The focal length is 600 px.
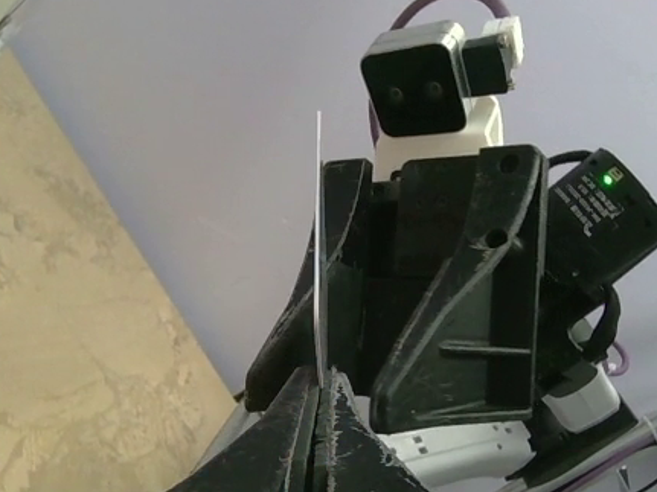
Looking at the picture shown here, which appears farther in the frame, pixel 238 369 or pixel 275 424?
pixel 238 369

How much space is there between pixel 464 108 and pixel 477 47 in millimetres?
25

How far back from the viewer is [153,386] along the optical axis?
575 mm

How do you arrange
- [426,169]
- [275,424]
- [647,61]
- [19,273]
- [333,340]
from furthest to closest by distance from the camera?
[647,61] → [19,273] → [426,169] → [333,340] → [275,424]

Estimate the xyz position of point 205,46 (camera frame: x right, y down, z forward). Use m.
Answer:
(-0.147, -0.238, 0.734)

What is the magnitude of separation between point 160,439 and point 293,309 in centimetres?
38.8

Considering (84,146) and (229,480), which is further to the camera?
(84,146)

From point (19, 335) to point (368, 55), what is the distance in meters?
0.342

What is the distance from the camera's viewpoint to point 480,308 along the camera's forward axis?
206 millimetres

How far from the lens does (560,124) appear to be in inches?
27.36

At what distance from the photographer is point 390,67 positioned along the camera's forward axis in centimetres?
25.3

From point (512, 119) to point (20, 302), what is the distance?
21.57 inches

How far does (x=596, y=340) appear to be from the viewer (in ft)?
1.145

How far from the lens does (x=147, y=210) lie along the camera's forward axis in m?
0.755

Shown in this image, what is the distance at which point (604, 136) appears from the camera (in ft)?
2.269

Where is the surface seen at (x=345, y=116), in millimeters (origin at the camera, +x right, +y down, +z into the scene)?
(21, -155, 728)

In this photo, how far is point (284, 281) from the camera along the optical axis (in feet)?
2.474

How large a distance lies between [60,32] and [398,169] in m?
0.637

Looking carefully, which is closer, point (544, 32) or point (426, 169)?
point (426, 169)

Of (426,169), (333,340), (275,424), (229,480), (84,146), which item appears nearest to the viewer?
(229,480)

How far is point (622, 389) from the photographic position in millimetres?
719

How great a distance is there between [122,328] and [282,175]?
0.885ft

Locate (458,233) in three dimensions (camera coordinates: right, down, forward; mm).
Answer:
(52, -5, 235)
